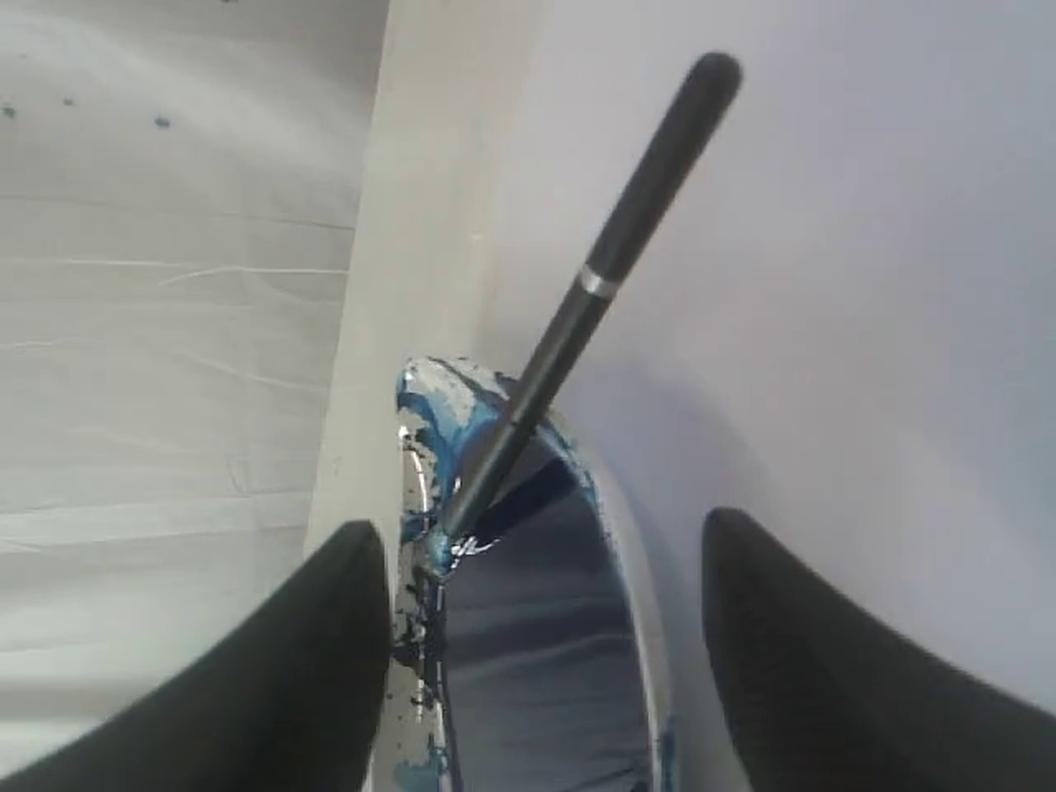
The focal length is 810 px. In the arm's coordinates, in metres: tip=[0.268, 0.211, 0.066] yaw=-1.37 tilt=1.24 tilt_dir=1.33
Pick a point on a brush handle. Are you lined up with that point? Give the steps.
Brush handle: pixel (705, 94)
Spot straight below the gripper: (905, 566)
Offset right in the image ≈ 0.005 m (measured parallel to the ground, though from here the point appears left of the landing spot)
Offset up in the image ≈ 0.076 m
Image right, in the arm's axes = (cos(yaw), sin(yaw)) = (cos(-1.37), sin(-1.37)) = (0.199, -0.980)
Image up, in the arm's axes = (-sin(yaw), cos(yaw)) = (0.980, 0.199)
Move = offset right · image right + offset up · image up = 0.005 · (0.199, -0.980) + 0.076 · (0.980, 0.199) = (0.075, 0.010) m
Target = tip + move = (0.268, 0.211) + (0.075, 0.010) = (0.343, 0.221) m
Distance to move = √(0.075² + 0.010²) = 0.076 m
Lined up (within 0.02 m)? 0.076 ≥ 0.02, so no
